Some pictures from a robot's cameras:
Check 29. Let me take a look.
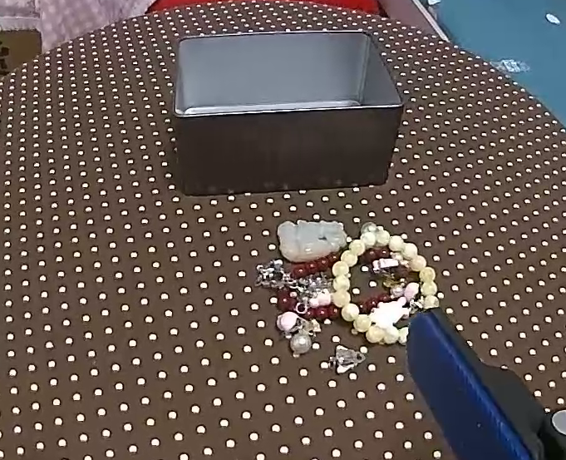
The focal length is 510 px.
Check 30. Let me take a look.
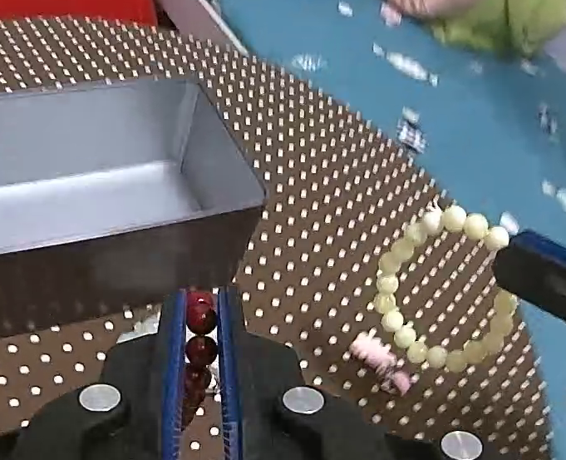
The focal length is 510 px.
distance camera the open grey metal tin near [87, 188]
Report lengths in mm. Roughly 277 mm from the viewpoint.
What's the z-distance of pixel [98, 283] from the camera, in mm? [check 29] That's 298 mm.
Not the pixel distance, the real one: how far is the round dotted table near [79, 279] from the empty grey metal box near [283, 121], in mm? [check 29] They're about 158 mm apart.
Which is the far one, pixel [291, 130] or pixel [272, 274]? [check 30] Pixel [291, 130], by depth.
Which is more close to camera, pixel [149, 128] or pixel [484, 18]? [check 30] Pretty sure it's pixel [149, 128].
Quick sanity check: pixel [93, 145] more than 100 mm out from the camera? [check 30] yes
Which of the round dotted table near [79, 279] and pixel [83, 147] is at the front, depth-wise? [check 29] That's the round dotted table near [79, 279].
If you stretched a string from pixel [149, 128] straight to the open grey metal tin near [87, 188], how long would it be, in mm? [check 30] Around 49 mm, point to point.
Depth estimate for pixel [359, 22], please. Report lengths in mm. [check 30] Estimated at 1232 mm.
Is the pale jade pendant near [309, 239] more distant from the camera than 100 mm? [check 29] yes
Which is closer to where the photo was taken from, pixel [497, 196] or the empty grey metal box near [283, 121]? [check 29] That would be the empty grey metal box near [283, 121].
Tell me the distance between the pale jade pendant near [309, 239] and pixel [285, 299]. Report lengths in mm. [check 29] About 42 mm.
